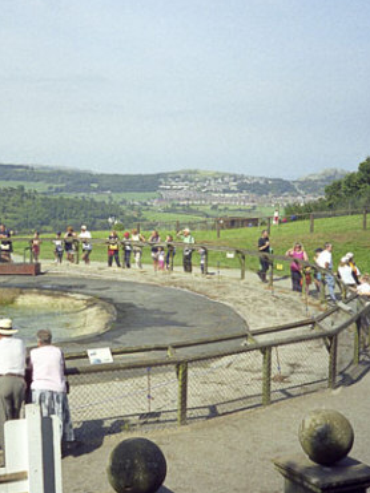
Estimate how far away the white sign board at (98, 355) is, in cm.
829.7
